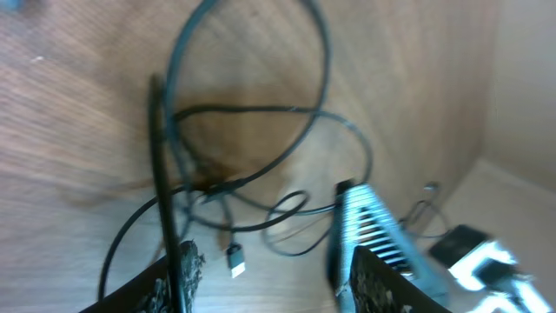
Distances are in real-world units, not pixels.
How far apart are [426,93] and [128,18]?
0.342 metres

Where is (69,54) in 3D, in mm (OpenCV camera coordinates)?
(-86, -43, 115)

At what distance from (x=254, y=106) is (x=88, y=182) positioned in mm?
105

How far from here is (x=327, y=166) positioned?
28.9cm

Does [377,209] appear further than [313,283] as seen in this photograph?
No

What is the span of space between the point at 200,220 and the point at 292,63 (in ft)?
0.433

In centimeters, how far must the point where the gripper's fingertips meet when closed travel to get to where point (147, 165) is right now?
10.4

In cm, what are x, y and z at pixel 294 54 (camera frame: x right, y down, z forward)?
(1.1, -7.0, 19.0)

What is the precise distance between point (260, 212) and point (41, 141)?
0.550ft

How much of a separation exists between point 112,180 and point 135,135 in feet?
0.094

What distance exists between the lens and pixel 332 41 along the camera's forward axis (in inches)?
8.12

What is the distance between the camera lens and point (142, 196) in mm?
170

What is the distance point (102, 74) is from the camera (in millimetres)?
126

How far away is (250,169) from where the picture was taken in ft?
0.719

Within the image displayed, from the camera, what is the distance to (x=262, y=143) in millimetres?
213

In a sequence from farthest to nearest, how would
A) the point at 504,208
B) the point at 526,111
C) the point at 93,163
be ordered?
the point at 504,208 → the point at 526,111 → the point at 93,163

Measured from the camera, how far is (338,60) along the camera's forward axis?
0.220m

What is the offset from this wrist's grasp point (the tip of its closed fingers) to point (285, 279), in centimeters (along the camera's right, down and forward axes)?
(1.0, 12.2, 26.4)

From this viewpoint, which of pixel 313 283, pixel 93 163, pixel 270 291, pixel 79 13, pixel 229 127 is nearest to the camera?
pixel 79 13

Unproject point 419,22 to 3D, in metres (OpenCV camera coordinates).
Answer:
(0.133, -0.129, 0.265)

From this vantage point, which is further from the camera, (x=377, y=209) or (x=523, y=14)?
(x=523, y=14)

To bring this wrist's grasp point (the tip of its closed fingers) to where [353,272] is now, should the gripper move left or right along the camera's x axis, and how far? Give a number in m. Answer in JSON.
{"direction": "right", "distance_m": 0.026}

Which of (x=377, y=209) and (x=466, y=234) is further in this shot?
(x=466, y=234)

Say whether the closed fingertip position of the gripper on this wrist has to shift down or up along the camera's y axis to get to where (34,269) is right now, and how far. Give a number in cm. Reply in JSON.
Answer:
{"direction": "down", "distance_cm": 2.6}

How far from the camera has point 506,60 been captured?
0.428m

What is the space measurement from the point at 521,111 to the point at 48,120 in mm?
659

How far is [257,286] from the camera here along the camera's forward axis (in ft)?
1.052
